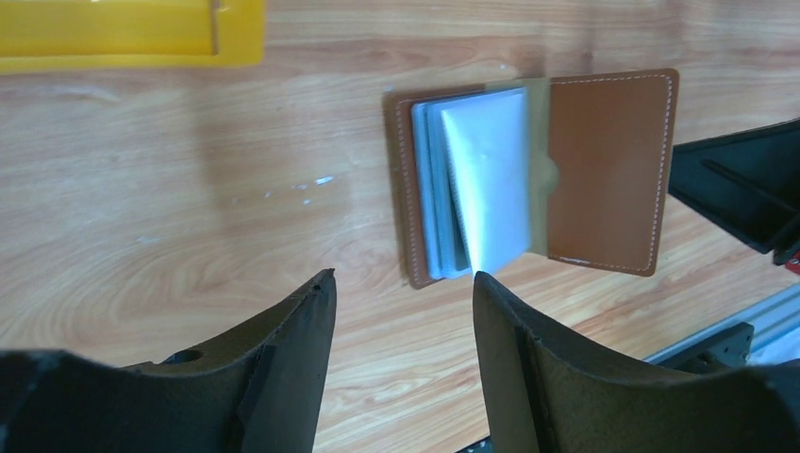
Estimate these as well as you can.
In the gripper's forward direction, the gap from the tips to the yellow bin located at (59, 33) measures 3.3 cm.
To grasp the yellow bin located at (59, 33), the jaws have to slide left.
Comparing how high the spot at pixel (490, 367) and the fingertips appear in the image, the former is lower.
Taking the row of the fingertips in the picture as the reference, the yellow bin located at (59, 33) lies above it.
